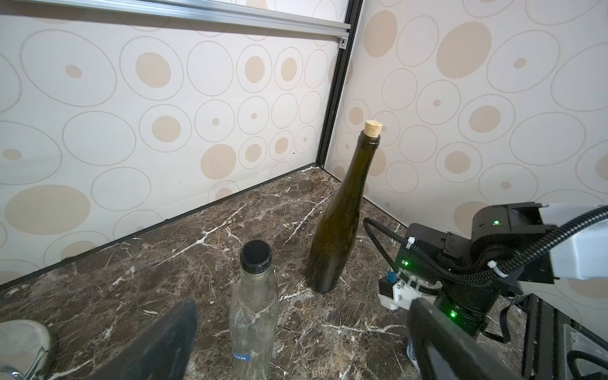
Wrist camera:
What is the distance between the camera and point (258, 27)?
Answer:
around 18.2 inches
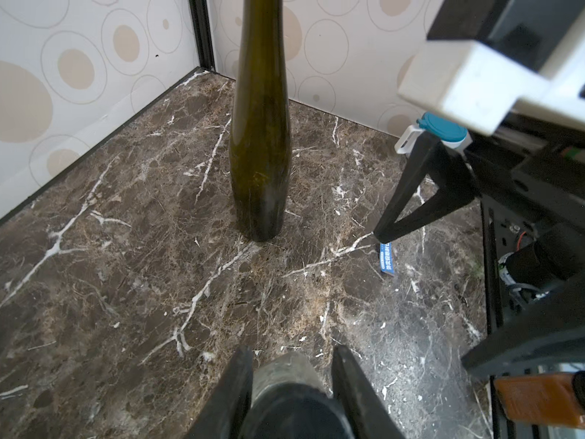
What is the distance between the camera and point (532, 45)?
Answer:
around 2.9 inches
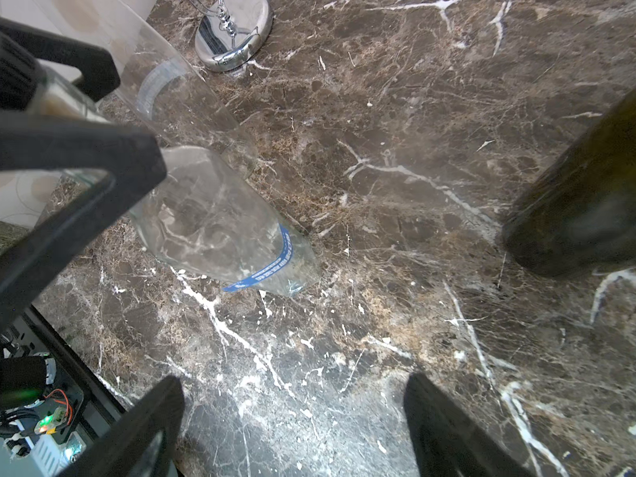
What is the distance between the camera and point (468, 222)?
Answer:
around 10.9 inches
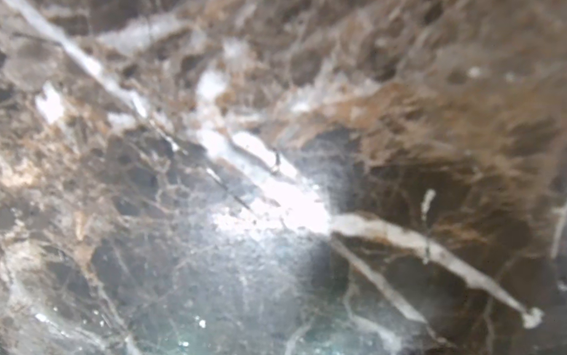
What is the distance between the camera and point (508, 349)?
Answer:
around 3.4 inches
